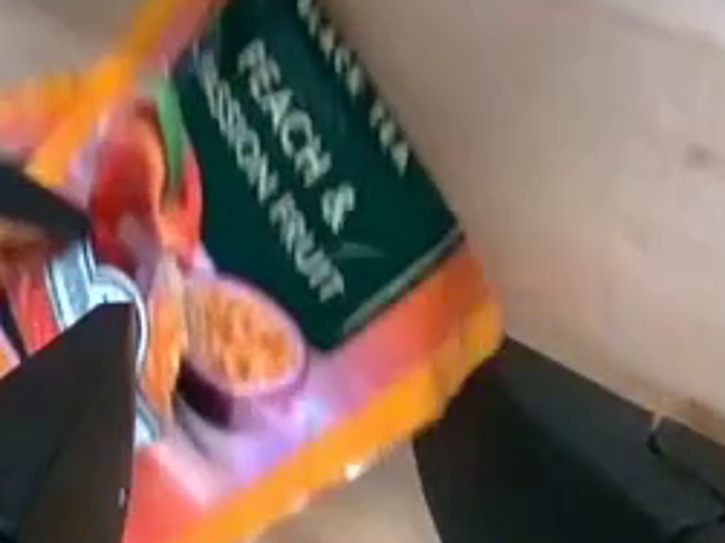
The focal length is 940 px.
Question: Give the range difference of the point at <194, 431> relative to the point at <498, 524>.
A: 1.5 inches
B: 0.9 inches
Answer: B

Question: what is distance of the point at <671, 353> to the camera
A: 1.7 inches
B: 3.4 inches
Answer: B

Question: What's the range from the camera to the point at <287, 518>?
A: 7.5 inches
B: 4.5 inches
Answer: B

Question: Please report the distance between the lens and the point at <400, 296>.
A: 3.7 inches
B: 6.2 inches
Answer: A

